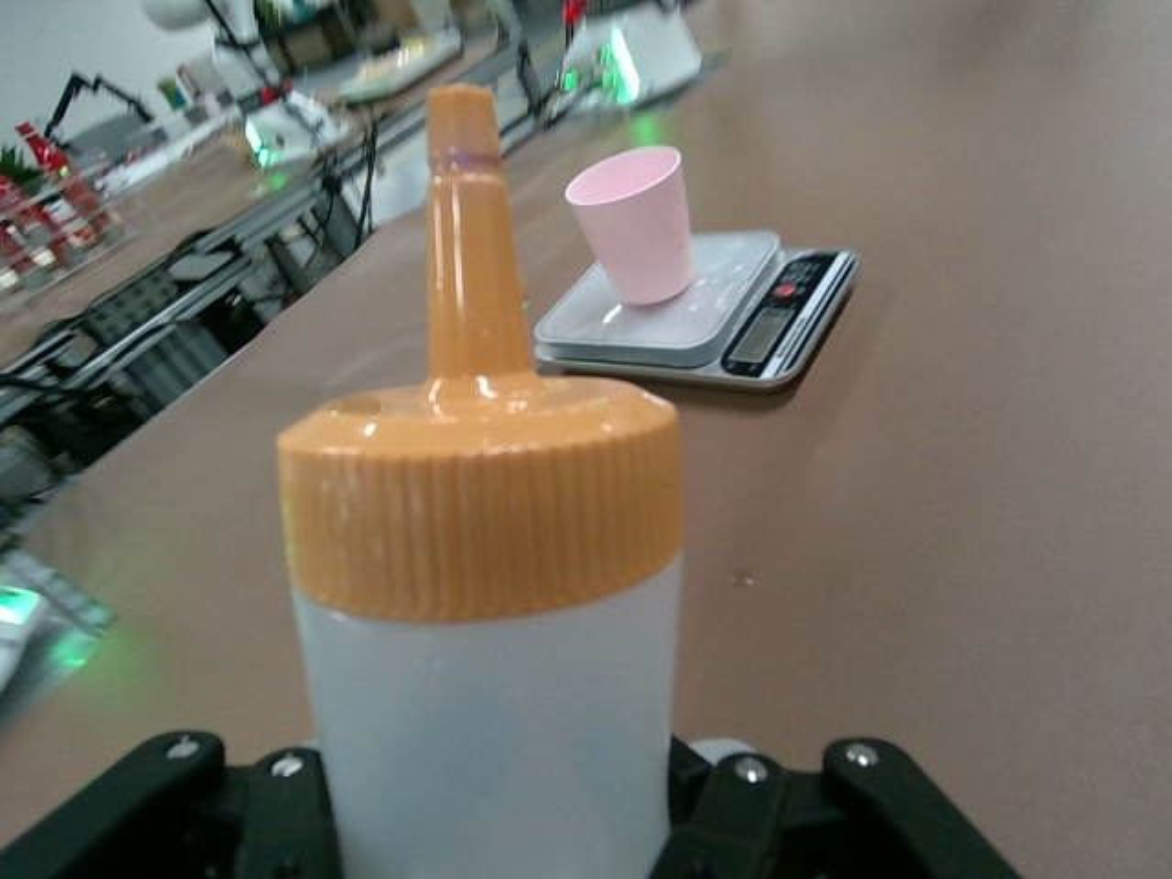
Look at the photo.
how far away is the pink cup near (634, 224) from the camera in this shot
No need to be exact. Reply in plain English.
In this image, the depth of the pink cup near (634, 224) is roughly 17 inches.
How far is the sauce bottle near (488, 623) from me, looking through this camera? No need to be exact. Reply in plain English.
The sauce bottle near (488, 623) is at a depth of 3 inches.
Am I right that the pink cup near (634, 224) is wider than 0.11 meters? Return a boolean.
false
